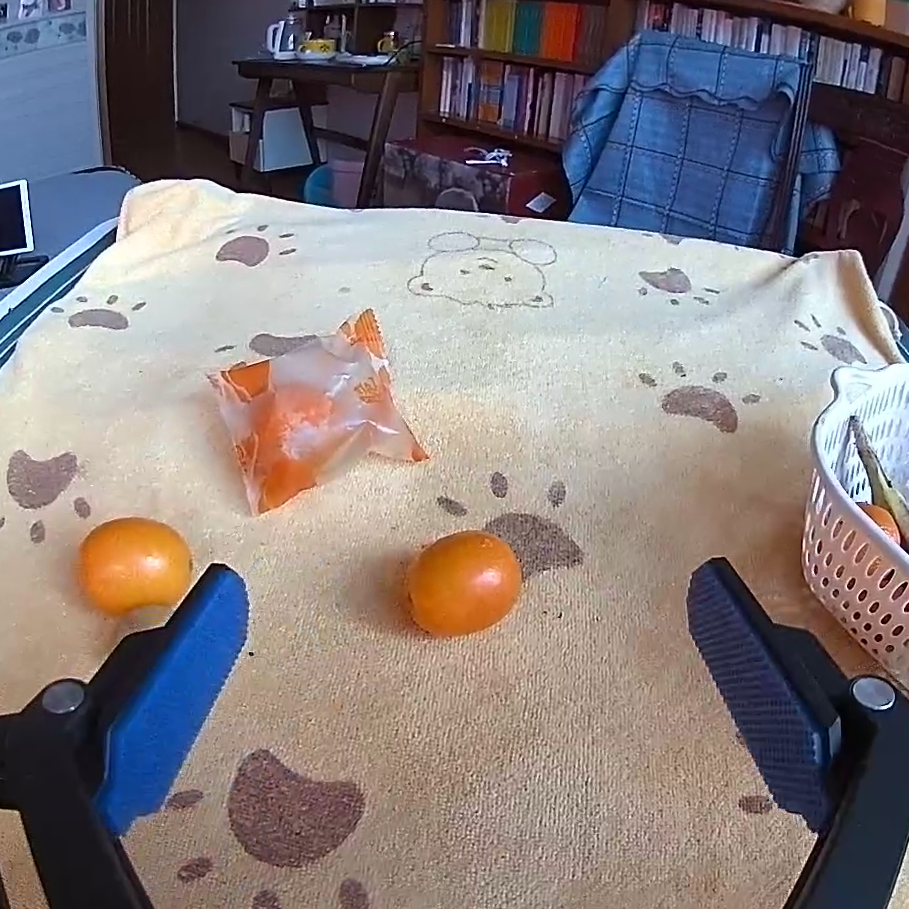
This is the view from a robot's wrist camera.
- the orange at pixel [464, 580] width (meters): 0.041
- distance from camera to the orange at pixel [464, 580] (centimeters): 20.3
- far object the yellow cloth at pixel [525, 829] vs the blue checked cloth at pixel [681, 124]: blue checked cloth
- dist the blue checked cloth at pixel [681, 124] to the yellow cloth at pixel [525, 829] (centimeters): 140.5
